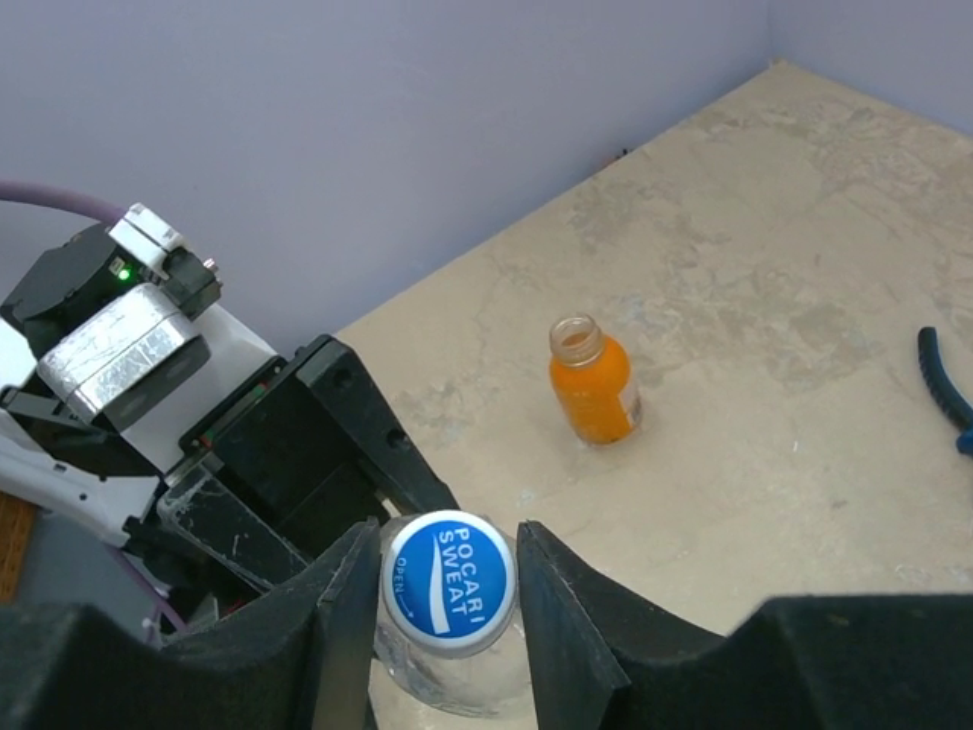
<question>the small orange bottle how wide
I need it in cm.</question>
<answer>6.0</answer>
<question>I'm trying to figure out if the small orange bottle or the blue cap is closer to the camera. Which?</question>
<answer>blue cap</answer>
